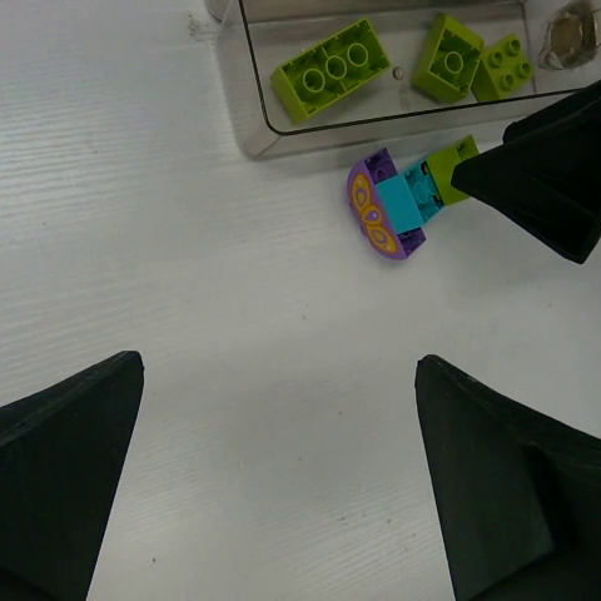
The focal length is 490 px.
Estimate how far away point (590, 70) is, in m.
0.30
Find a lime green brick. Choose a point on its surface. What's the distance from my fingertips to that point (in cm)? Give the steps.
Where the fingertips would meet: at (275, 364), depth ~ 14.9 cm
Lime green brick: at (336, 68), depth ~ 28.0 cm
Ahead = object depth - fingertip depth = 28.0 - 14.9 = 13.1 cm
Right of the fingertips ~ 3.0 cm
Down from the fingertips ~ -15.5 cm
Distance = sqrt(ahead**2 + right**2 + down**2) = sqrt(13.1**2 + 3.0**2 + (-15.5)**2) = 20.5 cm
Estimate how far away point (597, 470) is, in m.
0.06
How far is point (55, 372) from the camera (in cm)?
26.6
